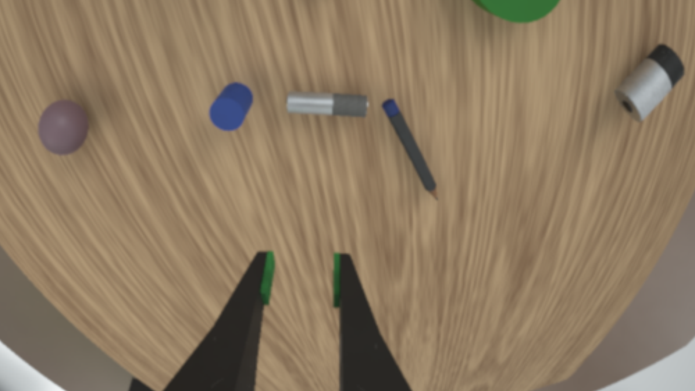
<question>Which would the camera see as farther away: the point at <519, 174> or the point at <463, 336>?</question>
<answer>point at <463, 336></answer>
<question>depth of the cap at <231, 106>
Give it in centimeters.</question>
<answer>19.2</answer>
<question>How far away from the viewer does the ball at <63, 127> sit? Give it in centimeters.</question>
<answer>18.2</answer>
<question>Say the depth of the battery at <327, 103>. Give it in centimeters.</question>
<answer>20.7</answer>
<question>Give the depth of the pencil at <410, 145> relative to the camera. Give it in centimeters.</question>
<answer>23.3</answer>
<question>Depth ordering question: the point at <659, 93> in front of the point at <334, 313> relative to the camera? (yes/no)</question>
<answer>Yes.</answer>
